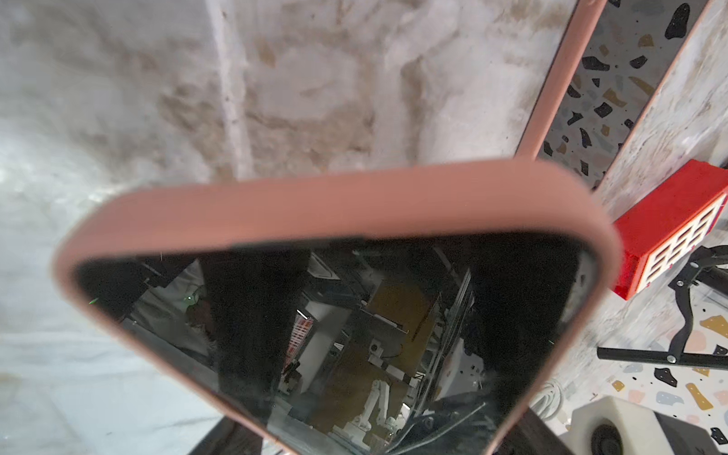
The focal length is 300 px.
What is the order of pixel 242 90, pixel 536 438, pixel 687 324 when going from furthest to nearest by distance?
pixel 687 324, pixel 242 90, pixel 536 438

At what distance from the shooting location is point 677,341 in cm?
35.6

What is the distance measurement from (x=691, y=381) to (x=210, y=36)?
1.000m

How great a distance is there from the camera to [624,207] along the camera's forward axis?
0.753ft

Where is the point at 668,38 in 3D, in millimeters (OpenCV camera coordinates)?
(139, -80, 136)

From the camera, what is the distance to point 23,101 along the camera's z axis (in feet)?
0.247

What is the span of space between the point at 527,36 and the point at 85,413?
22.3 centimetres

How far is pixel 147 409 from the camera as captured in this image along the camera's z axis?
5.34 inches

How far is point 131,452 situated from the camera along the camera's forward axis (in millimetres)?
144

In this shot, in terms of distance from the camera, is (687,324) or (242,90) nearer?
(242,90)

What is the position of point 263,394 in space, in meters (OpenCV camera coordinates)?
(-0.022, 0.034, 0.065)

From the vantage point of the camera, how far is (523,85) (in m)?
0.130

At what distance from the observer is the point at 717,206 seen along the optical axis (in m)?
0.222

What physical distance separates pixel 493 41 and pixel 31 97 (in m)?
0.136

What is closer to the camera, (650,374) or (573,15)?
(573,15)

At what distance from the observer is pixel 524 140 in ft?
0.469

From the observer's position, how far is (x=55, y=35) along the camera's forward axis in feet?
0.237

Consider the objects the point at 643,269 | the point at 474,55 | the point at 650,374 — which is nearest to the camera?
the point at 474,55

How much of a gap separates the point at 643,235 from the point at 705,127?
0.087m

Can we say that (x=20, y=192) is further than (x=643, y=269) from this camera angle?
No

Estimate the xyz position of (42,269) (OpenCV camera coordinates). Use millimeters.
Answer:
(-94, 12, 93)

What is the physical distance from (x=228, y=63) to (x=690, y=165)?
33.4 cm

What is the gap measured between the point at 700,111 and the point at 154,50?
12.36 inches
